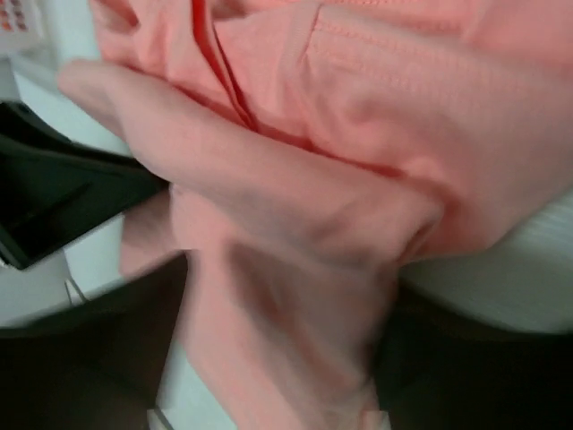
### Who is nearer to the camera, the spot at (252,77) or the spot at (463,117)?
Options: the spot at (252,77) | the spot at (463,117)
the spot at (463,117)

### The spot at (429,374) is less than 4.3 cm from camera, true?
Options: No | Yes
No

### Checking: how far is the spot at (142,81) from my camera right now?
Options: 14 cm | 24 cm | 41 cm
14 cm

